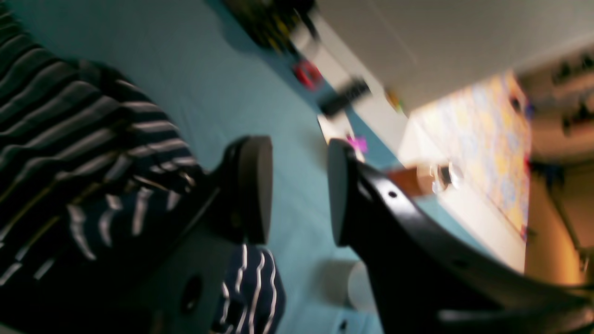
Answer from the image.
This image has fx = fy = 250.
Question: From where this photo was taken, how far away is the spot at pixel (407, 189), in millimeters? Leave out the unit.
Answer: 399

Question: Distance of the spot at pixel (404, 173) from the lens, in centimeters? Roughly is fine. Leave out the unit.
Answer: 41

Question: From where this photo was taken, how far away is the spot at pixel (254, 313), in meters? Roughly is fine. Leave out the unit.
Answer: 0.33

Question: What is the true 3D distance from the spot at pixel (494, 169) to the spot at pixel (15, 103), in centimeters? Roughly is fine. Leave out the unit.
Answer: 120

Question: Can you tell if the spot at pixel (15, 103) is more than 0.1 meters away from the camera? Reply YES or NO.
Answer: YES

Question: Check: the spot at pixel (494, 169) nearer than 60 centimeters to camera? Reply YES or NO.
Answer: NO

